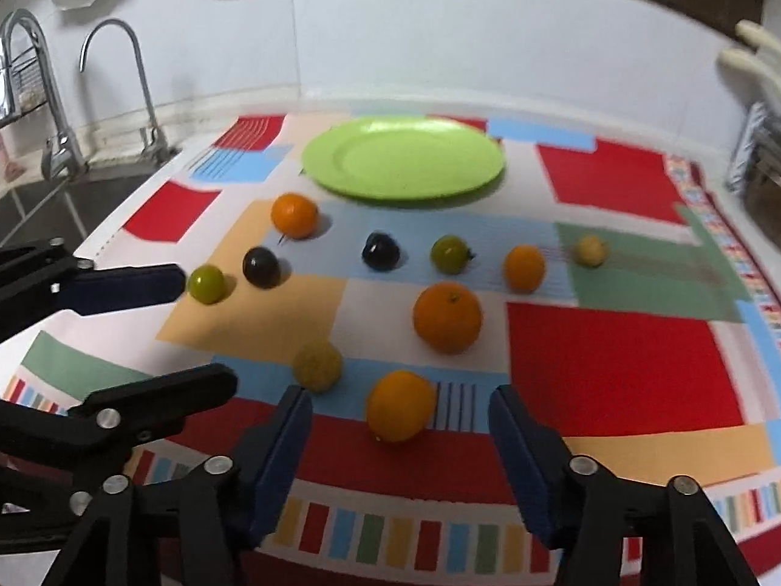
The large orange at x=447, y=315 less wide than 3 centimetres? No.
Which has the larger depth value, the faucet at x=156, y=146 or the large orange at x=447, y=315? The faucet.
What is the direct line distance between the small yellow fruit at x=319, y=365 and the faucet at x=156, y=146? 49.6 centimetres.
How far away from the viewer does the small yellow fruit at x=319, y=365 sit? 19.0 centimetres.
